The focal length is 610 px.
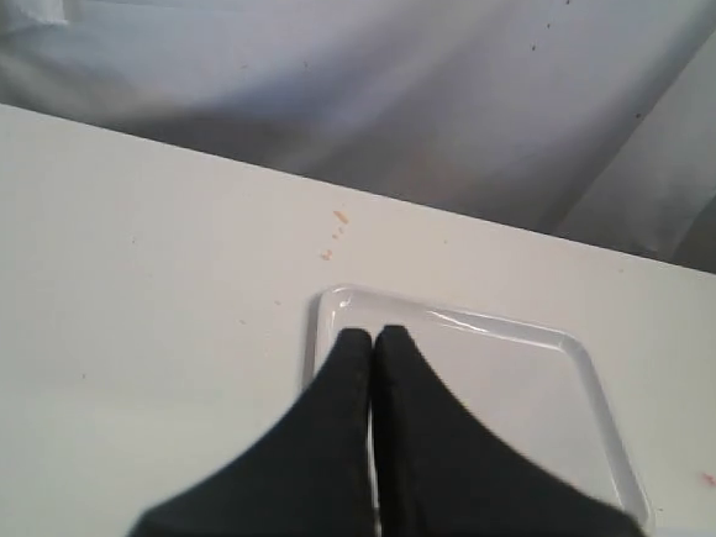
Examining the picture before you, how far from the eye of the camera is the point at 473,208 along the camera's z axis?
3.184 ft

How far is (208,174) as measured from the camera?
0.639m

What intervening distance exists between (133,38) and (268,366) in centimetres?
51.2

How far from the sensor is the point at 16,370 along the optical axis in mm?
422

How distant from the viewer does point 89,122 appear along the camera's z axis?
0.845 metres

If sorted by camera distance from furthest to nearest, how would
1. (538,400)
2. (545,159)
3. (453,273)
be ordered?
(545,159)
(453,273)
(538,400)

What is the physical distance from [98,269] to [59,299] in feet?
0.136

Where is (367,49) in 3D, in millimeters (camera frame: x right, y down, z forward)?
(12, -284, 778)

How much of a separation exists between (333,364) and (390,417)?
15 mm

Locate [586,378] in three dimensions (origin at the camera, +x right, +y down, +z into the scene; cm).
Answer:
(21.1, 10.1, 56.6)

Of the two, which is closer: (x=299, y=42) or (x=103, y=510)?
(x=103, y=510)

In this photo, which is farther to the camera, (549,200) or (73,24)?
(549,200)

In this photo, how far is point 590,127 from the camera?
868mm

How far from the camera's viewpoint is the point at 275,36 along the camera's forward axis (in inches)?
29.98

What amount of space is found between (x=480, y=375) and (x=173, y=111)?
0.554 metres

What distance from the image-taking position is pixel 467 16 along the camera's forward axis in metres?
0.758

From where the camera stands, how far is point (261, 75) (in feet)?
2.608

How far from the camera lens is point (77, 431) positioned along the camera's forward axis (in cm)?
40.3

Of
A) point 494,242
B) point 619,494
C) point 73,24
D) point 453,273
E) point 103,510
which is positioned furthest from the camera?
point 73,24

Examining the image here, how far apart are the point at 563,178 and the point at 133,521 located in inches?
30.28

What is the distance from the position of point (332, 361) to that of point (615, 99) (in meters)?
0.859

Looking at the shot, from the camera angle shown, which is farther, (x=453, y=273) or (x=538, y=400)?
(x=453, y=273)

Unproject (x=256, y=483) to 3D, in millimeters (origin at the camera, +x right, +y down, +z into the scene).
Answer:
(-11, 22, 66)
